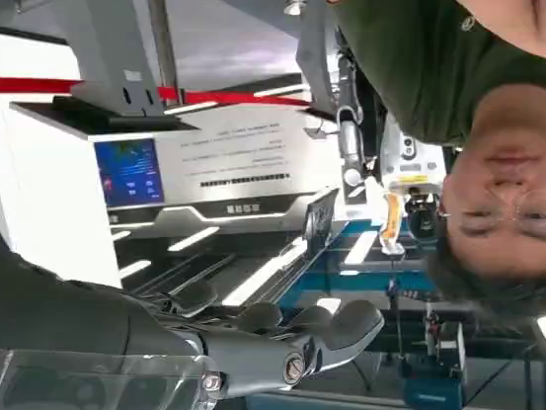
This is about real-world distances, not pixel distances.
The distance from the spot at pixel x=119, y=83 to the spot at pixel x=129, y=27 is 0.6ft.
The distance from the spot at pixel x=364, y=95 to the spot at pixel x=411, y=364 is 4.3ft.
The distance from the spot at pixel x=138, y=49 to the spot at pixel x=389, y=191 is 3.9ft.
